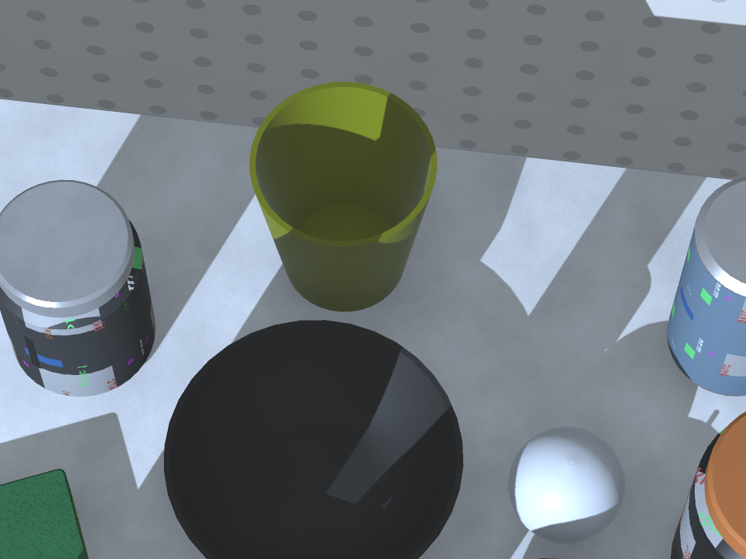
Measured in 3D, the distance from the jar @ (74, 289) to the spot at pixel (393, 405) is 7.0 inches.
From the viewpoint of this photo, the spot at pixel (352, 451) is 46.7 inches away.
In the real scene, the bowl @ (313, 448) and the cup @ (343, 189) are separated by 5.5 inches, point to point.
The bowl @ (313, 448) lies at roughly 46.7 inches from the camera.
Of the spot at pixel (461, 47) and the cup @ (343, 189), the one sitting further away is the spot at pixel (461, 47).
